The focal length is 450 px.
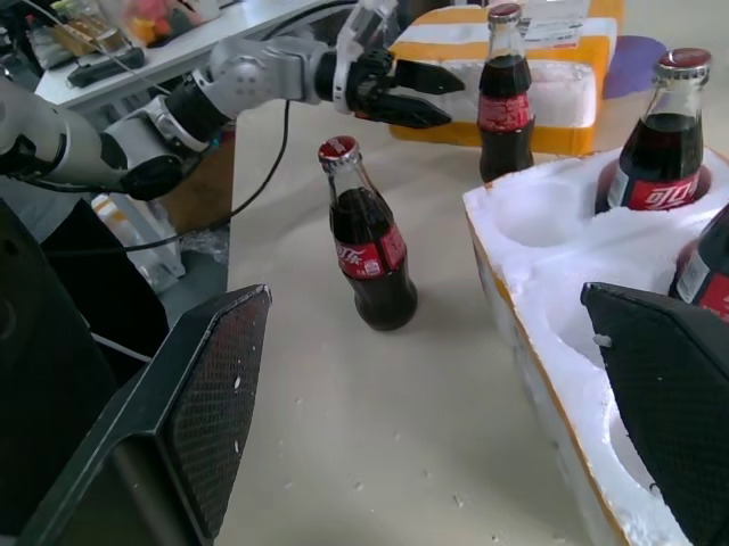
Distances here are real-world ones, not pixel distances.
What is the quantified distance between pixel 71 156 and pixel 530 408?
41.6cm

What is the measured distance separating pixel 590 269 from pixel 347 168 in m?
0.165

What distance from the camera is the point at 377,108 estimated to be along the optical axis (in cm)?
41.6

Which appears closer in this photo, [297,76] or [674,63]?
[674,63]

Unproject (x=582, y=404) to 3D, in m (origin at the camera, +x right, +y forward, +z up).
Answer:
(0.111, 0.225, -0.067)

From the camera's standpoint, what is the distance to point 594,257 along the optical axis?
0.919 feet

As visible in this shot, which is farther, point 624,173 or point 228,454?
point 624,173

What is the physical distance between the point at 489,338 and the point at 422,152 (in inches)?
10.75

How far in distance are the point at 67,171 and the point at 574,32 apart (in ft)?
1.690

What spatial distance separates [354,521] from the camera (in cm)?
30.1

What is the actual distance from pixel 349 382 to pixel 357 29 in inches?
12.31

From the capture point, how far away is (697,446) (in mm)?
66

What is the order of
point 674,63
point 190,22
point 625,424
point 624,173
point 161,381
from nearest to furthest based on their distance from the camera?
1. point 161,381
2. point 625,424
3. point 674,63
4. point 624,173
5. point 190,22

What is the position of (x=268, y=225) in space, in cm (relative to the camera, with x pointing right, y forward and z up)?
(-10.9, 52.8, 5.4)

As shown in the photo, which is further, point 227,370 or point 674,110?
point 674,110

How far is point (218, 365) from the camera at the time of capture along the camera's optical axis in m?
0.070

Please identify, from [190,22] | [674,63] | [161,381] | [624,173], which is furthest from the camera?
[190,22]

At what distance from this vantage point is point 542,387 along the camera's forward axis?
0.260 m

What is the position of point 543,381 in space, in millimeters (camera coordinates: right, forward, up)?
(102, 252, -62)

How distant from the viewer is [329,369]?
38.4 cm

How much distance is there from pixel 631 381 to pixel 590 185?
0.284 metres

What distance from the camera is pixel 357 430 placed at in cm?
34.3

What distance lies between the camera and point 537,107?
0.466 meters
